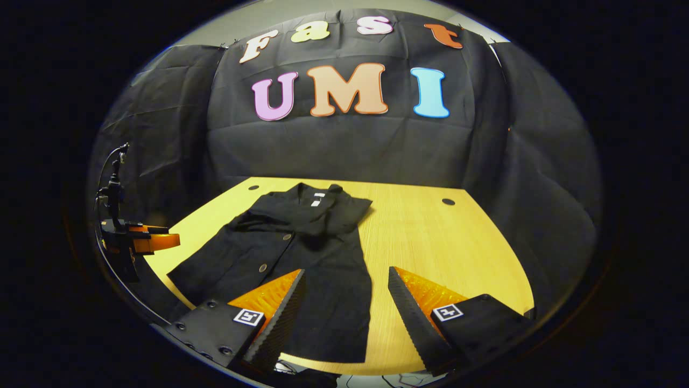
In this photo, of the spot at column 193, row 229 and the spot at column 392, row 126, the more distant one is the spot at column 392, row 126.
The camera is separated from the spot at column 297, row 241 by 40.4 cm.
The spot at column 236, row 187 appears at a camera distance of 80.7 cm.
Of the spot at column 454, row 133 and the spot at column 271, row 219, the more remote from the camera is the spot at column 454, row 133.
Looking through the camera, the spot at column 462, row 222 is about 49.4 cm away.
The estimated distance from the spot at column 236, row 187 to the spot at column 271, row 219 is 50.4 cm.
